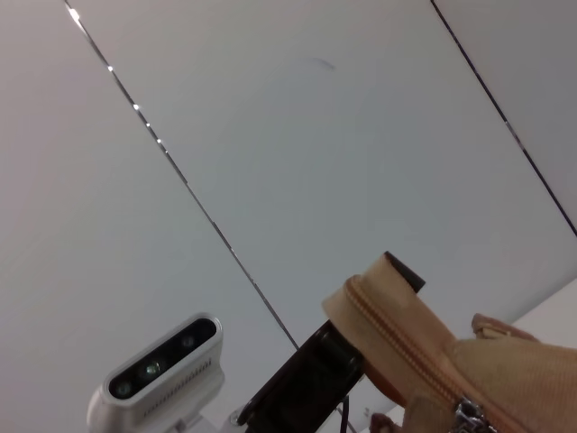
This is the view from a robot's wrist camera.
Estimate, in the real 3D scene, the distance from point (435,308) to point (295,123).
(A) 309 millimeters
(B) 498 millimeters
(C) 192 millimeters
(A)
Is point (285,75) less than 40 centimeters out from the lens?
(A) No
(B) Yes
(A)
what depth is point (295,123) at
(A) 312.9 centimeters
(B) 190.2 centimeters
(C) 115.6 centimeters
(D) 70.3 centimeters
(D)
